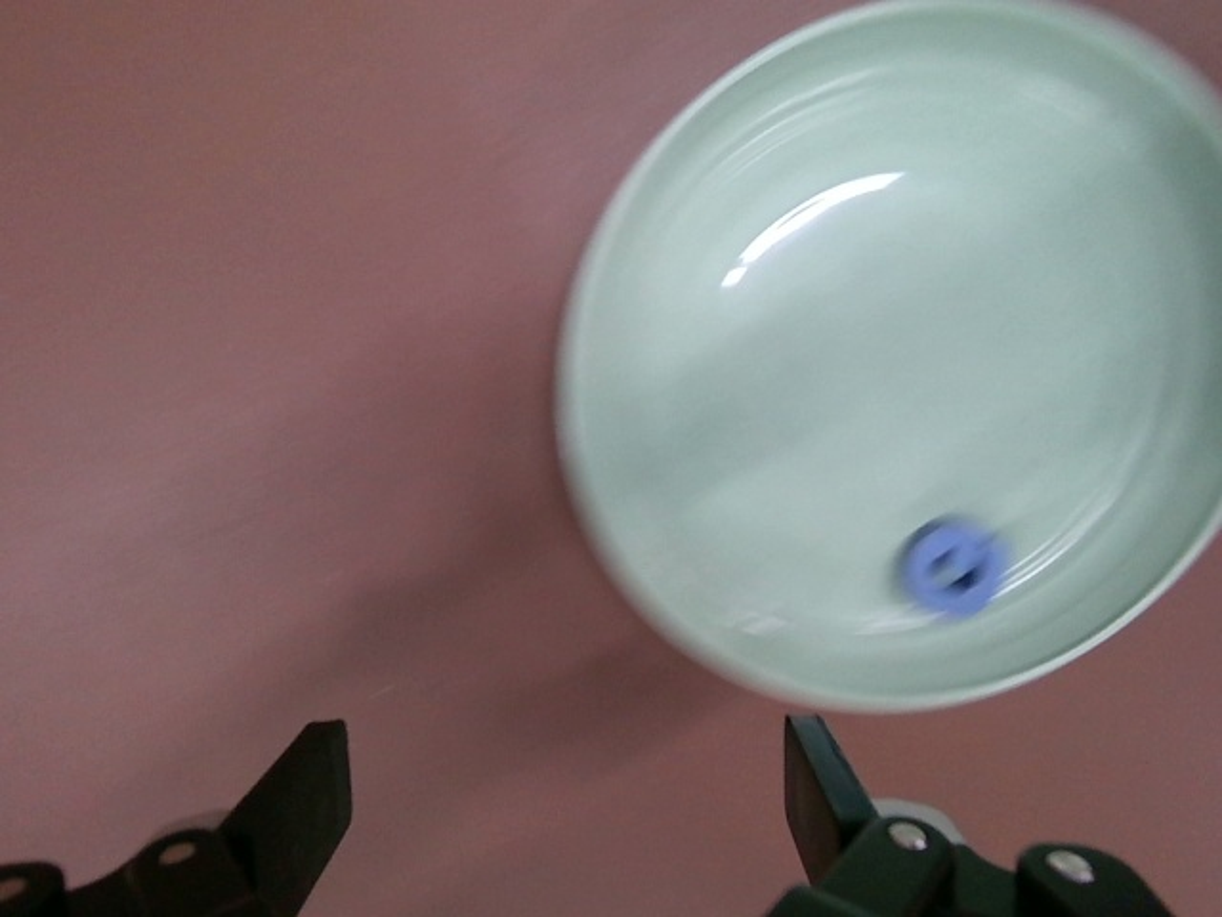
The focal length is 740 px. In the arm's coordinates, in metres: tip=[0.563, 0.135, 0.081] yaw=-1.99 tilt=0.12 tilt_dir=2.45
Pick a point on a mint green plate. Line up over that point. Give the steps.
Mint green plate: at (764, 383)
Spot straight below the gripper: (588, 581)
Offset right in the picture ≈ 0.054 m
Offset up in the picture ≈ 0.067 m
Picture right, in the arm's axes = (cos(yaw), sin(yaw)) = (cos(-1.99), sin(-1.99)) = (-0.407, -0.913)
Picture up, in the arm's axes = (-sin(yaw), cos(yaw)) = (0.913, -0.407)
Move = offset right × picture right + offset up × picture up = 0.054 × (-0.407, -0.913) + 0.067 × (0.913, -0.407) = (0.039, -0.077) m
New position = tip + move = (0.563, 0.135) + (0.039, -0.077) = (0.602, 0.058) m
Length of the move = √(0.039² + (-0.077)²) = 0.086 m
Lined up before the move (within 0.02 m)? 0.086 ≥ 0.02, so no
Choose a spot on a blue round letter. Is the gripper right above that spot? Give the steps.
Blue round letter: at (955, 566)
Spot straight below the gripper: (588, 581)
Offset right in the picture ≈ 0.116 m
Offset up in the picture ≈ 0.009 m
Picture right, in the arm's axes = (cos(yaw), sin(yaw)) = (cos(-1.99), sin(-1.99)) = (-0.407, -0.913)
Picture up, in the arm's axes = (-sin(yaw), cos(yaw)) = (0.913, -0.407)
Move = offset right × picture right + offset up × picture up = 0.116 × (-0.407, -0.913) + 0.009 × (0.913, -0.407) = (-0.039, -0.110) m
New position = tip + move = (0.563, 0.135) + (-0.039, -0.110) = (0.524, 0.025) m
Length of the move = √((-0.039)² + (-0.110)²) = 0.117 m
Lined up (within 0.02 m)? 0.117 ≥ 0.02, so no
